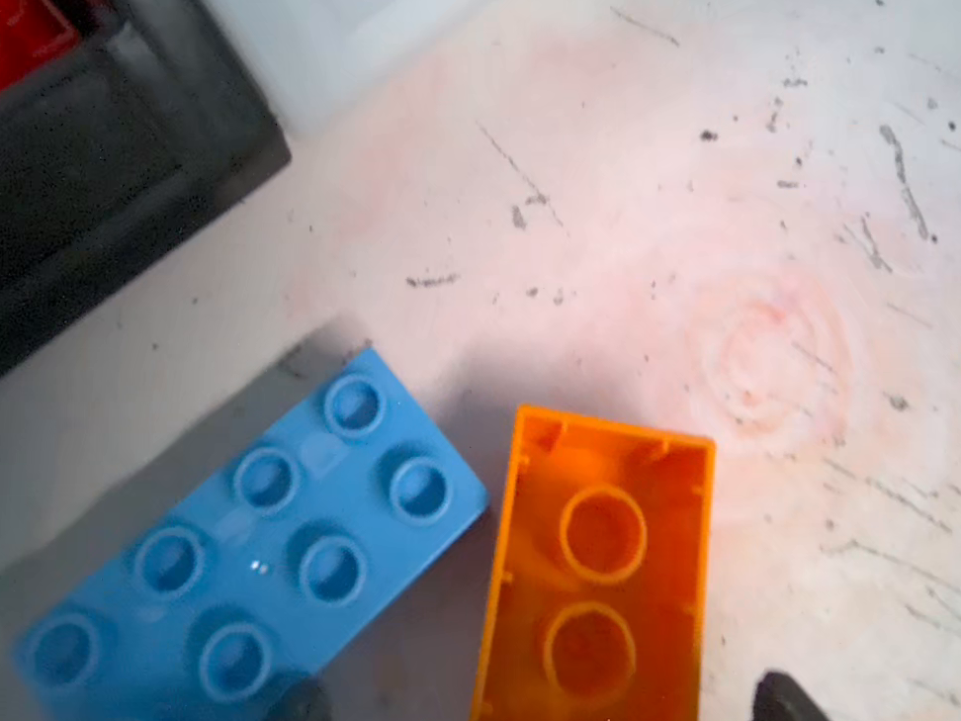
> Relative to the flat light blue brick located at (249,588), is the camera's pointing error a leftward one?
no
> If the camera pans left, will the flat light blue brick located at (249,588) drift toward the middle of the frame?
yes
